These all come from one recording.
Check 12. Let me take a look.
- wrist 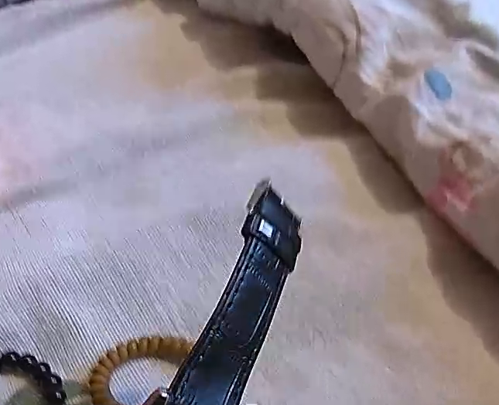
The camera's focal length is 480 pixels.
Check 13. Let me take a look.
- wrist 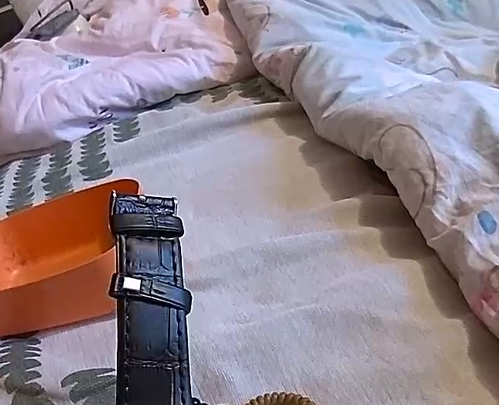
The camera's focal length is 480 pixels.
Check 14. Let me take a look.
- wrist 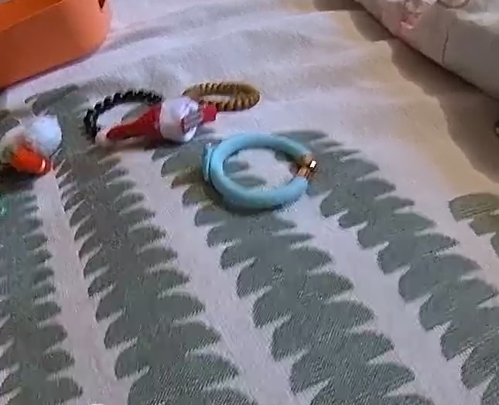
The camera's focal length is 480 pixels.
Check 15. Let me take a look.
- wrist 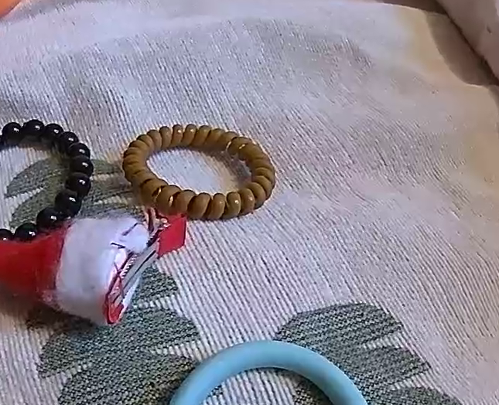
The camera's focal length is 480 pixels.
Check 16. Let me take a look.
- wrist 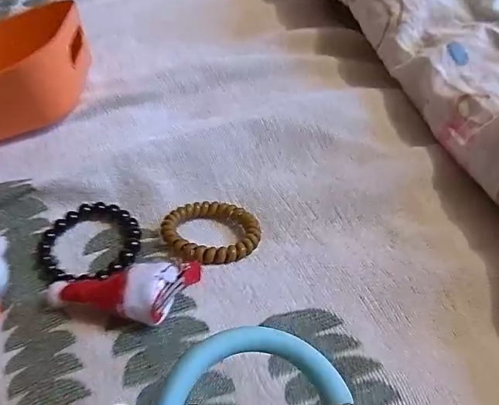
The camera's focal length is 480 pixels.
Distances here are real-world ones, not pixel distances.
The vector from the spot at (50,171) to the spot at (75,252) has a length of 74 mm.
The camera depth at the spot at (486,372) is 210 mm.
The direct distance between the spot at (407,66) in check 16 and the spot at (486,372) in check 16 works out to 231 mm.
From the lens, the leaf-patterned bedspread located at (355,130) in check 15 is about 204 mm away.
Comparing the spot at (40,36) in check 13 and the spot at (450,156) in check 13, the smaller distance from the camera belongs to the spot at (450,156) in check 13.
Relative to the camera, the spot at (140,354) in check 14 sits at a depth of 194 mm.
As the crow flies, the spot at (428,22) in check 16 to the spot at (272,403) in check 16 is 317 mm.
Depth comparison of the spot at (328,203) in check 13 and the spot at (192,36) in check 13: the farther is the spot at (192,36) in check 13.
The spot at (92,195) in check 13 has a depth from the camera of 488 mm.
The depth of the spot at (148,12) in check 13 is 953 mm.
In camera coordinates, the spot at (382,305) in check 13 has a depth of 363 mm.
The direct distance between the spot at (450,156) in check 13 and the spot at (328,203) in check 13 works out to 149 mm.
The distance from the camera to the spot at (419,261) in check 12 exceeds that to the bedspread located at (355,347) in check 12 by 32 mm.
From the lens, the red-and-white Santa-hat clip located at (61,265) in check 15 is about 117 mm away.
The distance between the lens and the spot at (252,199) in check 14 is 248 mm.
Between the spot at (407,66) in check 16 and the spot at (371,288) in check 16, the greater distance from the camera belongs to the spot at (407,66) in check 16.
